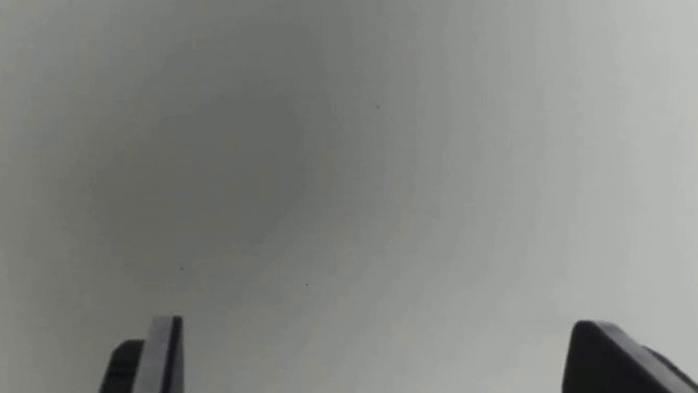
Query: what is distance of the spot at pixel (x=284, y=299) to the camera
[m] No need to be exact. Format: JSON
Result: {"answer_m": 0.37}
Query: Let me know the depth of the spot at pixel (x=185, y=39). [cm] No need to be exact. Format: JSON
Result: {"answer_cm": 31}
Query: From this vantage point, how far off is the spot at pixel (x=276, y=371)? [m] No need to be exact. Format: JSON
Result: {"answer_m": 0.39}
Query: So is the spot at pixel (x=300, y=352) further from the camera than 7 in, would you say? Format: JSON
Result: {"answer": true}
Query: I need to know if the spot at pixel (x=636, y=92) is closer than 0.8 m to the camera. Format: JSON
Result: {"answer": true}
